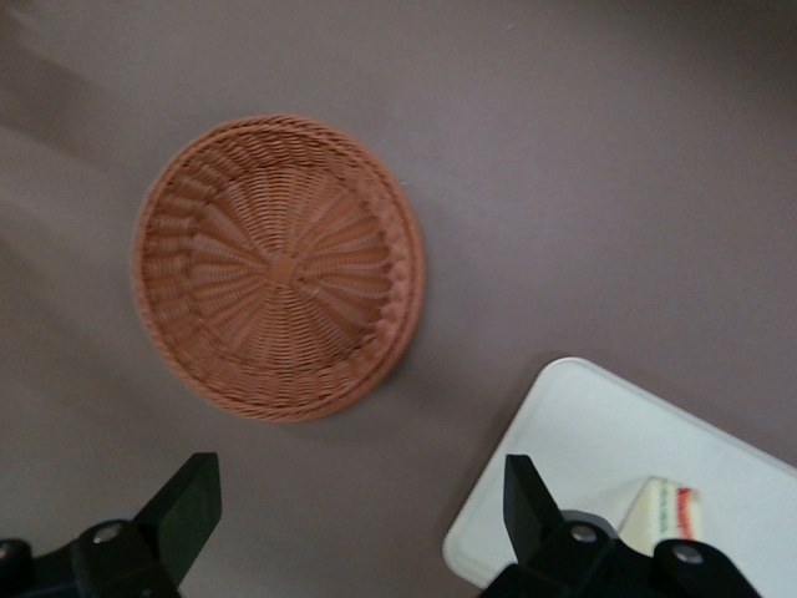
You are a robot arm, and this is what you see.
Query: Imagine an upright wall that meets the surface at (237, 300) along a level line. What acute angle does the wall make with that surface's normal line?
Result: About 1 deg
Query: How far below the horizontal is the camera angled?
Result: About 82 deg
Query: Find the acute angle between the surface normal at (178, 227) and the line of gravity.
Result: About 53 deg
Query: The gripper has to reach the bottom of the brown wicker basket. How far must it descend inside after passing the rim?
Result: About 4.6cm
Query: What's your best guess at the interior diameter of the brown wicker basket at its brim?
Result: About 27.5cm
